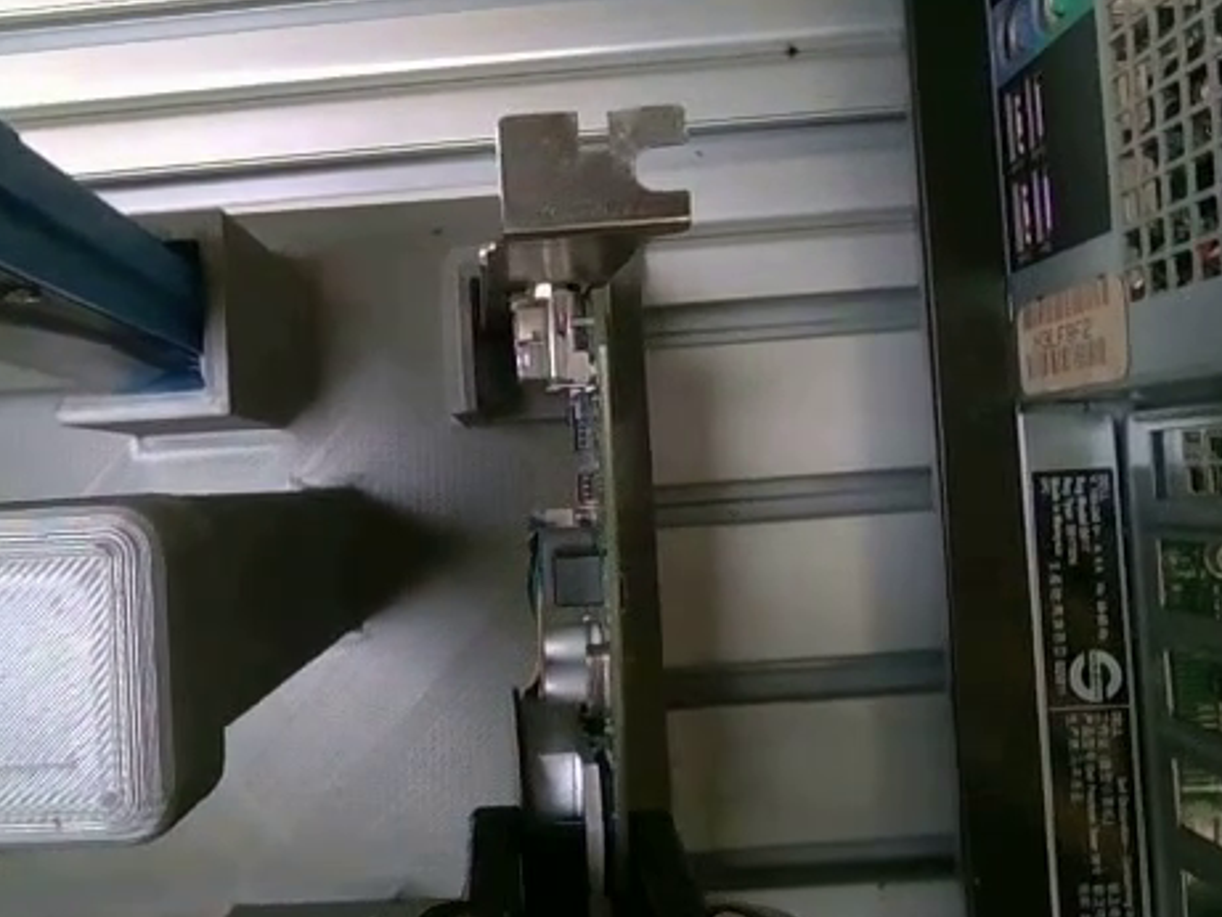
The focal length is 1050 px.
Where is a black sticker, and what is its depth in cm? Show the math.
Location: (1096, 854)
Edge pixels: (1047, 747), (1132, 742)
Apparent size = √((1132 - 1047)² + (747 - 742)²) = 85 px
Actual size ≈ 1.5 cm
Depth = focal length · actual size / apparent size = 1050 · 1.5 / 85 = 18.5 cm
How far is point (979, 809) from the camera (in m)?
0.20
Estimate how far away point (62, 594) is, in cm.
8.6
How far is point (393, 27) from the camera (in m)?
0.24
